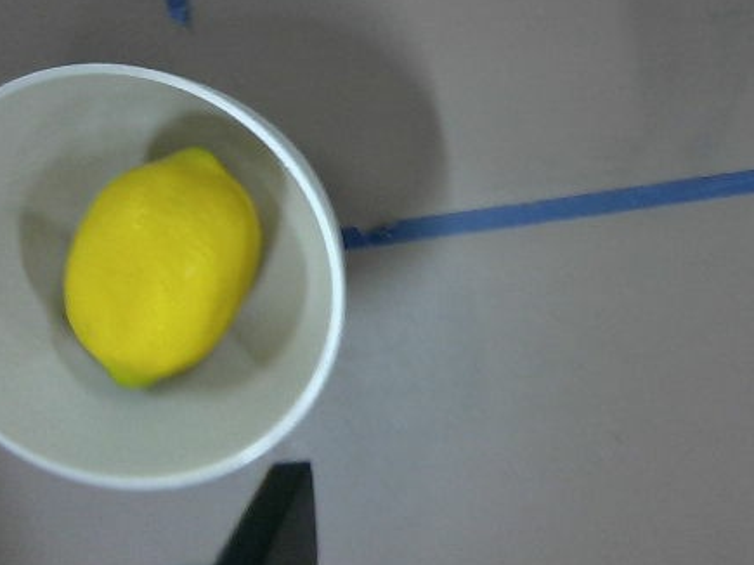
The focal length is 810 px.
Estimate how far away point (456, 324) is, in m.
0.345
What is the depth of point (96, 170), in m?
0.322
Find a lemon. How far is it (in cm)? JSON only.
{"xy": [165, 248], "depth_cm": 27.4}
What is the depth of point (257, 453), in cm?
27.9
